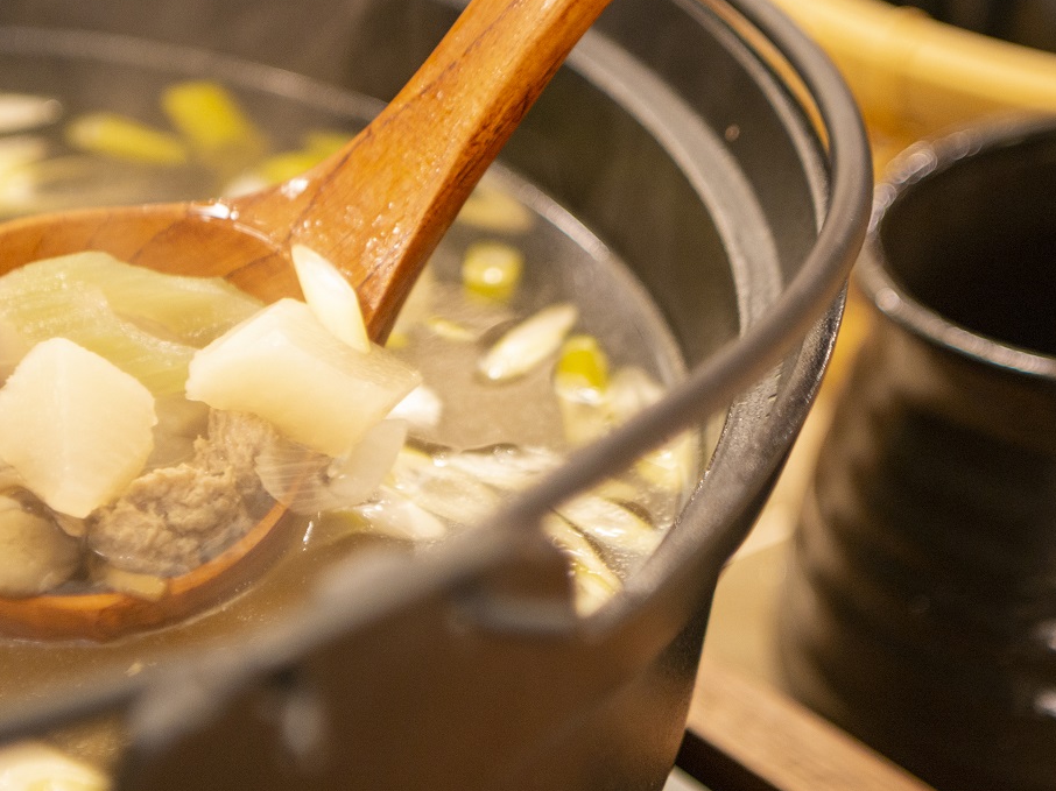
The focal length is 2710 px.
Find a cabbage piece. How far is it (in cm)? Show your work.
Position in the image: (139, 294)
Endpoints: (1, 277), (253, 315)
Apparent size = √((253 − 1)² + (315 − 277)²) = 255 px
Physical size ≈ 3.4 cm
Distance from the camera = focal length × physical size / apparent size = 2710 × 3.4 / 255 = 36.1 cm
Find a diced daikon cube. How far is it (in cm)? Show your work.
Position in the image: (300, 378)
Endpoints: (197, 354), (400, 401)
Apparent size = √((400 − 197)² + (401 − 354)²) = 208 px
Physical size ≈ 2.6 cm
Distance from the camera = focal length × physical size / apparent size = 2710 × 2.6 / 208 = 33.9 cm
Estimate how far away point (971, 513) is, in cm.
40.5
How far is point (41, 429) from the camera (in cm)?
32.8
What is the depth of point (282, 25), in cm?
46.5
